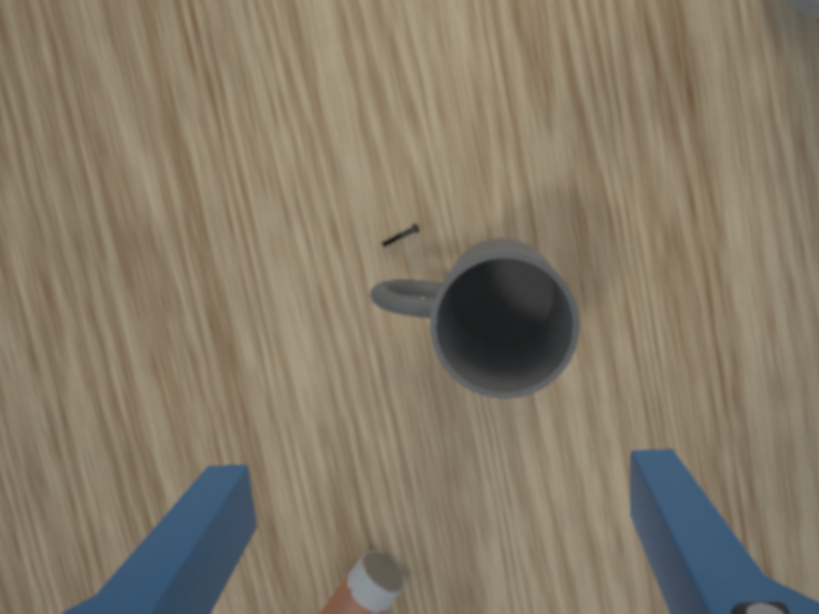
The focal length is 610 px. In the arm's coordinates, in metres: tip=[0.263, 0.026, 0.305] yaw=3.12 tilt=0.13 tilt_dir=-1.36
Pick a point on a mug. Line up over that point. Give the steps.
Mug: at (494, 317)
Spot straight below the gripper: (476, 292)
Offset right in the image ≈ 0.010 m
Offset up in the image ≈ -0.017 m
Image right, in the arm's axes = (cos(yaw), sin(yaw)) = (cos(3.12), sin(3.12)) = (-1.000, 0.022)
Image up, in the arm's axes = (-sin(yaw), cos(yaw)) = (-0.022, -1.000)
Move = offset right × image right + offset up × image up = 0.010 × (-1.000, 0.022) + (-0.017) × (-0.022, -1.000) = (-0.010, 0.017) m
New position = tip + move = (0.263, 0.026) + (-0.010, 0.017) = (0.253, 0.043) m
Distance to move = √((-0.010)² + 0.017²) = 0.01972 m
Lined up already (within 0.02 m)? 0.01972 < 0.02, so yes
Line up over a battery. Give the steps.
Battery: at (368, 586)
Spot straight below the gripper: (476, 292)
Offset right in the image ≈ -0.073 m
Offset up in the image ≈ -0.175 m
Image right, in the arm's axes = (cos(yaw), sin(yaw)) = (cos(3.12), sin(3.12)) = (-1.000, 0.022)
Image up, in the arm's axes = (-sin(yaw), cos(yaw)) = (-0.022, -1.000)
Move = offset right × image right + offset up × image up = -0.073 × (-1.000, 0.022) + (-0.175) × (-0.022, -1.000) = (0.077, 0.173) m
New position = tip + move = (0.263, 0.026) + (0.077, 0.173) = (0.340, 0.199) m
Distance to move = √(0.077² + 0.173²) = 0.189 m
Lined up already (within 0.02 m)? 0.189 ≥ 0.02, so no
